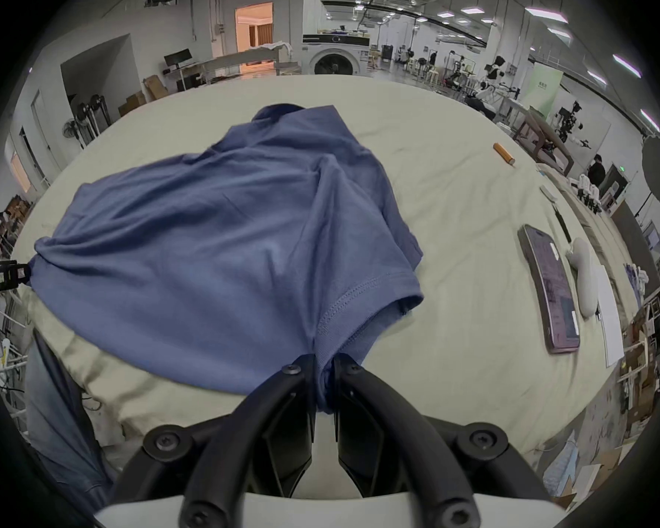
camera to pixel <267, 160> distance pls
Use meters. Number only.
0.291
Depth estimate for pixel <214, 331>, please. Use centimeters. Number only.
17.1
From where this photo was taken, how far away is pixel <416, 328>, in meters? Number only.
0.142
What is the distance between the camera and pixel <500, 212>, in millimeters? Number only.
221
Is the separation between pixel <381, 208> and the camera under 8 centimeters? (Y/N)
N.
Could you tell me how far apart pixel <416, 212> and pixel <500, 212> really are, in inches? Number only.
5.7
